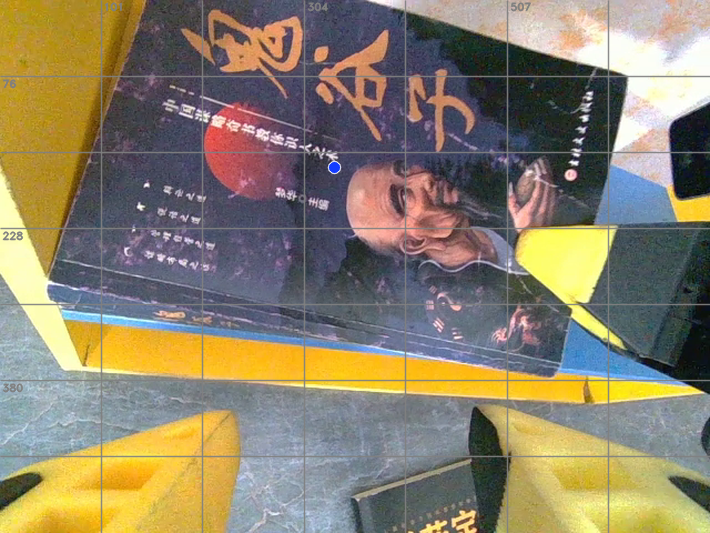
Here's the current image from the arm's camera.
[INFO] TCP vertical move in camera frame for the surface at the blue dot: up
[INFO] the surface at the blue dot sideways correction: left 0.9 cm
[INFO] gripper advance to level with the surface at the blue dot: 10.6 cm
